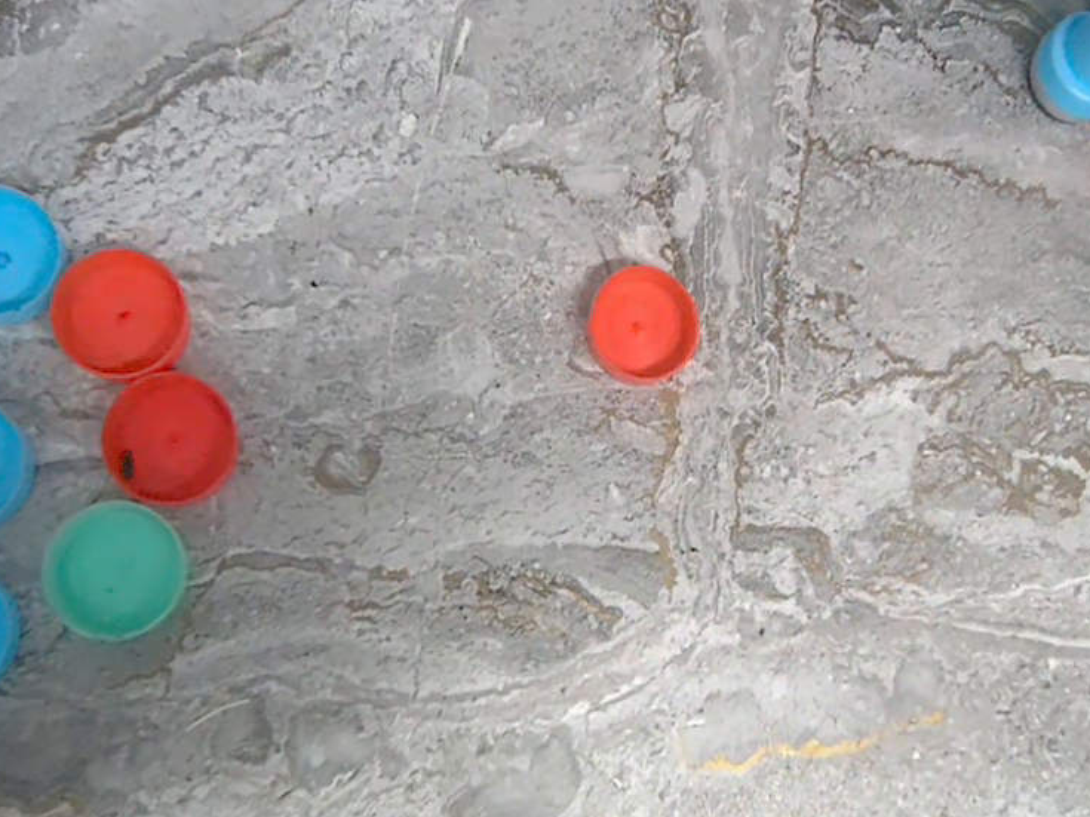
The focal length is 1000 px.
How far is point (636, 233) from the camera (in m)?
0.246
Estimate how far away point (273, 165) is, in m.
0.228
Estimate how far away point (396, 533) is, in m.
0.224
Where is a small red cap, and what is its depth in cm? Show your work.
Position in the image: (169, 426)
Edge pixels: (103, 439), (238, 439)
Apparent size = 238 - 103 = 135 px
Physical size ~ 2.7 cm
Distance from the camera = focal length * physical size / apparent size = 1000 * 2.7 / 135 = 20.0 cm
